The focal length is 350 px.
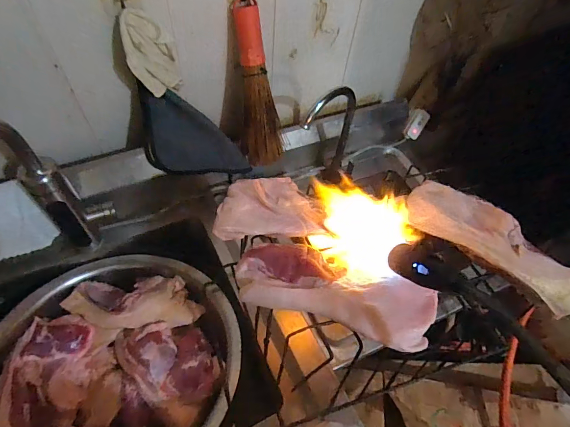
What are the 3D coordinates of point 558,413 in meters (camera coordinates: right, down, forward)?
(0.572, 0.417, 0.764)

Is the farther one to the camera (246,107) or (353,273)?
(246,107)

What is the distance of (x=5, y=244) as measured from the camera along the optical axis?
25.89 inches

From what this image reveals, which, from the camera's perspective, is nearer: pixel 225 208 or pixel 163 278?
pixel 225 208

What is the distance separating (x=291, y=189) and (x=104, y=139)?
18.34 inches

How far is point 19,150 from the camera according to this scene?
47.3 cm

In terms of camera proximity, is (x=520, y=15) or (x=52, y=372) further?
(x=520, y=15)

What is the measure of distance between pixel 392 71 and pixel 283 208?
68.4cm

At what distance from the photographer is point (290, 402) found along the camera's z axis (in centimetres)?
56.4

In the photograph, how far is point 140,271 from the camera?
2.471 feet

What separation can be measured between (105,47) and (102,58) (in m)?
0.022

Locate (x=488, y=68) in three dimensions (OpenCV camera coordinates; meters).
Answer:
(0.651, -0.464, 1.140)

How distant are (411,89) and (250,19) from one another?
21.61 inches

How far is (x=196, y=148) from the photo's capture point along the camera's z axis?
0.707m

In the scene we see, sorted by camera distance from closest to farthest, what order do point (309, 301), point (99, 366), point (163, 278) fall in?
point (309, 301) → point (99, 366) → point (163, 278)

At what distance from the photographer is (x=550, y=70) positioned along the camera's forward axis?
1.074 metres

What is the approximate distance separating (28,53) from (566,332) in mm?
1297

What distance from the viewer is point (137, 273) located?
29.37 inches

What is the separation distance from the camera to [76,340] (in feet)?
2.064

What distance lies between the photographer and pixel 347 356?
644mm

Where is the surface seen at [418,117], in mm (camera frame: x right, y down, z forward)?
(368, -266, 979)

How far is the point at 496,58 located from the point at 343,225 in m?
1.020

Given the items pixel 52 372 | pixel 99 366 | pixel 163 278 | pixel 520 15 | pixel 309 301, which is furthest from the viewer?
pixel 520 15
